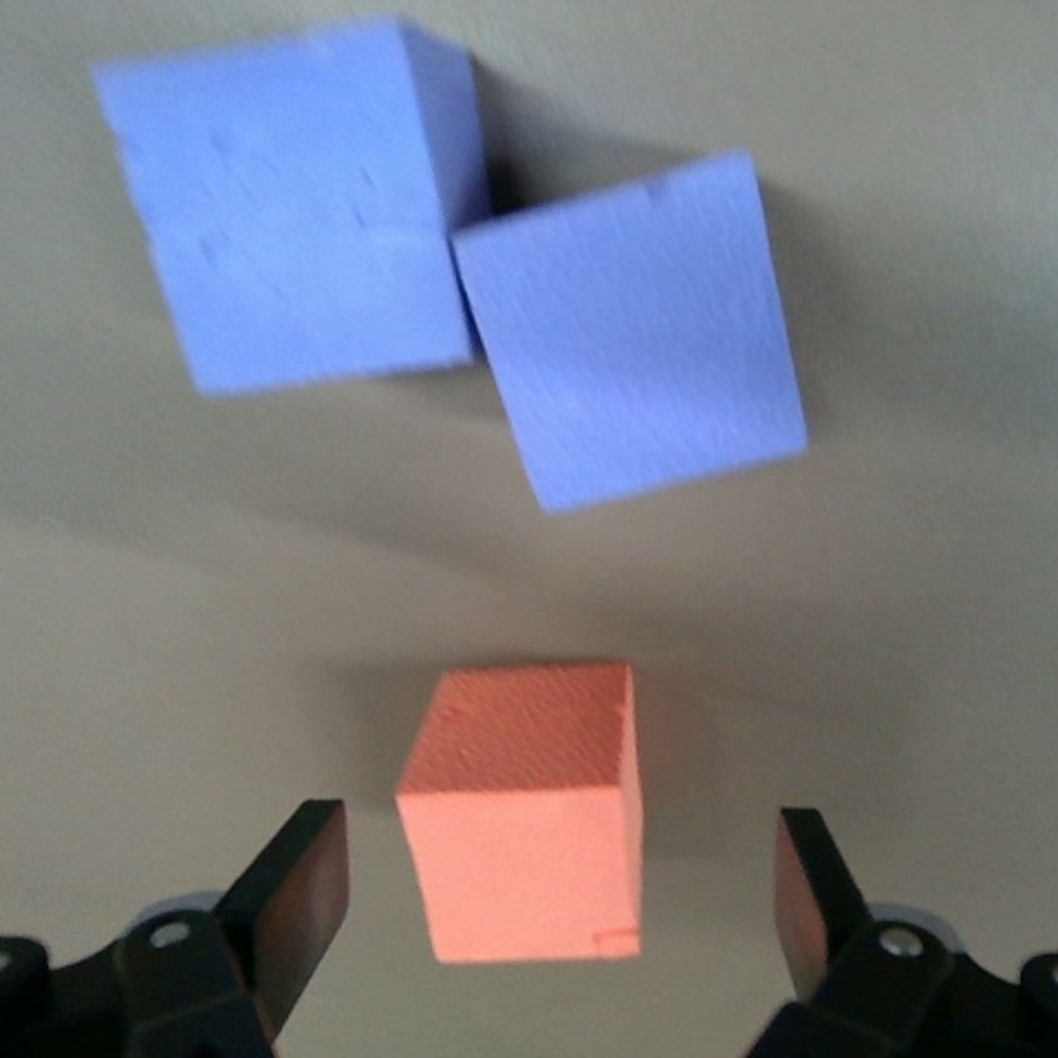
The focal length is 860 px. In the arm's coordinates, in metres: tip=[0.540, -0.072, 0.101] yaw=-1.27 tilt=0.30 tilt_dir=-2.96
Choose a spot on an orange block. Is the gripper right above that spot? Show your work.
Orange block: pixel (516, 792)
Going straight down, the gripper lands at: (592, 607)
Error right in the picture ≈ -0.017 m
Error up in the picture ≈ -0.025 m
Picture right, in the arm's axes = (cos(yaw), sin(yaw)) = (cos(-1.27), sin(-1.27)) = (0.296, -0.955)
Picture up, in the arm's axes = (-sin(yaw), cos(yaw)) = (0.955, 0.296)
Move = error right · picture right + error up · picture up = -0.017 · (0.296, -0.955) + (-0.025) · (0.955, 0.296) = (-0.029, 0.009) m
New position = tip + move = (0.540, -0.072) + (-0.029, 0.009) = (0.511, -0.063) m
Length of the move = √((-0.029)² + 0.009²) = 0.030 m
Lined up (within 0.02 m)? 0.030 ≥ 0.02, so no
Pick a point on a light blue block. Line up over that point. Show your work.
Light blue block: pixel (624, 303)
Going straight down, the gripper lands at: (592, 607)
Error right in the picture ≈ 0.013 m
Error up in the picture ≈ 0.099 m
Picture right, in the arm's axes = (cos(yaw), sin(yaw)) = (cos(-1.27), sin(-1.27)) = (0.296, -0.955)
Picture up, in the arm's axes = (-sin(yaw), cos(yaw)) = (0.955, 0.296)
Move = error right · picture right + error up · picture up = 0.013 · (0.296, -0.955) + 0.099 · (0.955, 0.296) = (0.098, 0.017) m
New position = tip + move = (0.540, -0.072) + (0.098, 0.017) = (0.638, -0.055) m
Length of the move = √(0.098² + 0.017²) = 0.099 m
Already lined up (within 0.02 m)? 0.099 ≥ 0.02, so no
